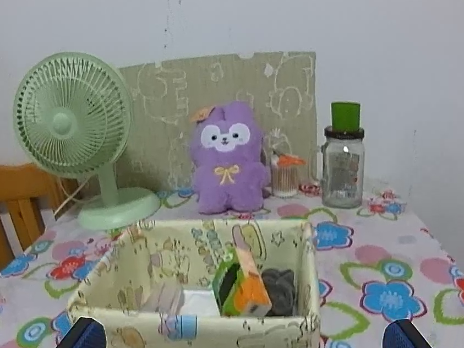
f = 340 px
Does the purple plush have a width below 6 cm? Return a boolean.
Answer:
false
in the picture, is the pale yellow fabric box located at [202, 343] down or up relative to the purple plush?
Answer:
down
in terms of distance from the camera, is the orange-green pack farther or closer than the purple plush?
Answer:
closer
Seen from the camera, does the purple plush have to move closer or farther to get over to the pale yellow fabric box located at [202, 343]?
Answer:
closer
